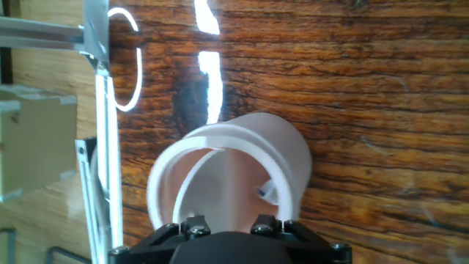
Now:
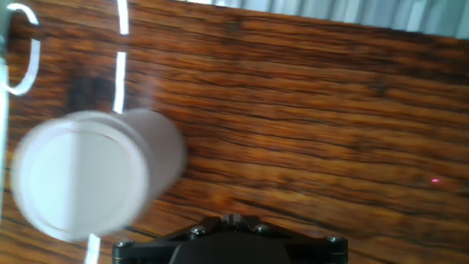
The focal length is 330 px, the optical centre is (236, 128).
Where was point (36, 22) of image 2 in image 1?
[135, 27]
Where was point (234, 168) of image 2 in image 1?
[374, 174]
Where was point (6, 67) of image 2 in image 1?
[111, 79]
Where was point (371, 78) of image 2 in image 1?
out of view
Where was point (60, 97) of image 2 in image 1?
[168, 106]
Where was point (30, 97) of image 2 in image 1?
[138, 108]
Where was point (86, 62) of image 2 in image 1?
[192, 66]
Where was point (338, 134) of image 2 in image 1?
out of view
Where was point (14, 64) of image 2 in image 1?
[121, 76]
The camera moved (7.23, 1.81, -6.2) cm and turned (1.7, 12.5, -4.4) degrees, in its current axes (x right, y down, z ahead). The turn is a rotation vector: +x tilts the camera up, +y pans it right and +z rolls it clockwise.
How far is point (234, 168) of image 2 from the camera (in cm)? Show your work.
Same point in image 1: (374, 174)
Lens distortion: small
With the camera's turn undone = (374, 174) rotated by (-1.7, -12.5, 4.4) degrees = (292, 188)
Parallax in x = 292 - 234 = 58 px
Pixels from centre = 292 - 236 = 56 px
Depth = (focal length * move right - pixels from centre * move ahead) / parallax = (330 * 7.23 - 56 * (-6.2)) / 58 = (2385.9 - (-347.2)) / 58 = 2733.1 / 58 = 47.1 cm
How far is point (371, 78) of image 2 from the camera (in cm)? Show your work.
Same point in image 1: out of view, so can't triangulate
Depth by eye: about 43.8 cm
